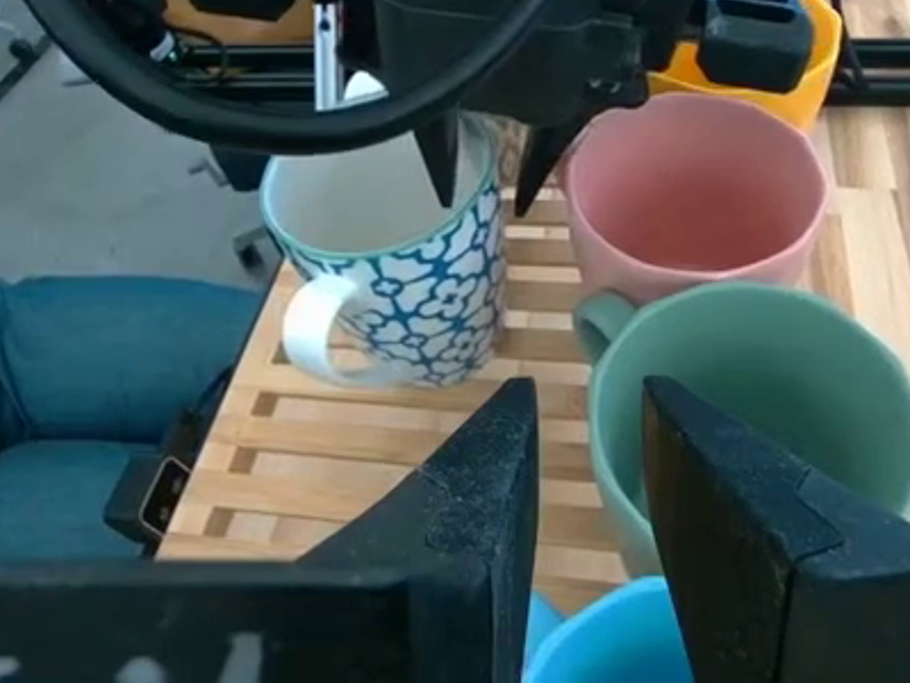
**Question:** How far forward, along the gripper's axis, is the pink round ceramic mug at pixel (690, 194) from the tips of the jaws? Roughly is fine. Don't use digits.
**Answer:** twenty centimetres

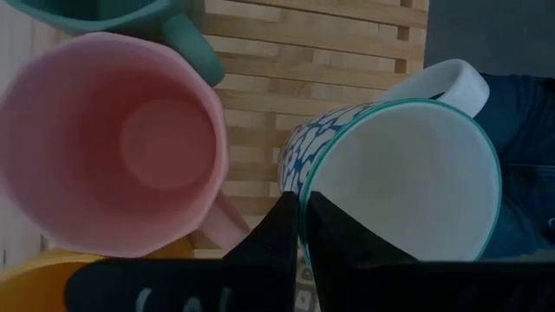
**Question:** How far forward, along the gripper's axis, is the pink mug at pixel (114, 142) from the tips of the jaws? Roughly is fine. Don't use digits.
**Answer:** eight centimetres

